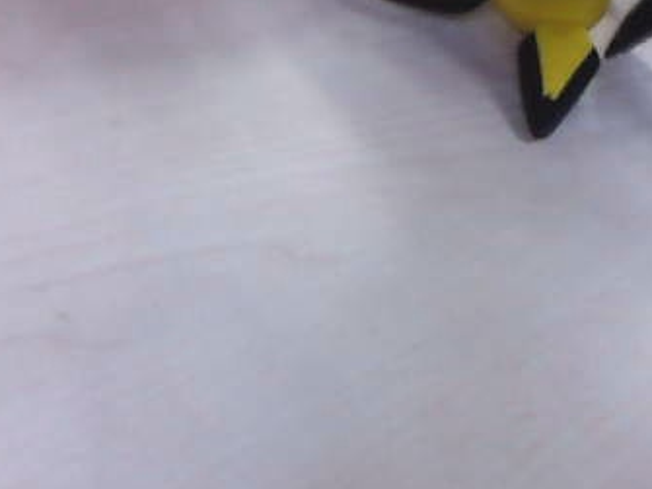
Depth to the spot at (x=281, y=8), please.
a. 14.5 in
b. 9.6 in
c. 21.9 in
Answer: b
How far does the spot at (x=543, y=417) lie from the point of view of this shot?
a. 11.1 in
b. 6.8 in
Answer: b
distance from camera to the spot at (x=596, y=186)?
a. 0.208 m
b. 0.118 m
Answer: a
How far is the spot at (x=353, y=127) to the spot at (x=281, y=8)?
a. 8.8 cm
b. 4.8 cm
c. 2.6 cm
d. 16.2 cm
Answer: b
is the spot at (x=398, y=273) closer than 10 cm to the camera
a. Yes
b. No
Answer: b
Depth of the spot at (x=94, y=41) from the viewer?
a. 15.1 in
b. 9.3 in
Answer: b
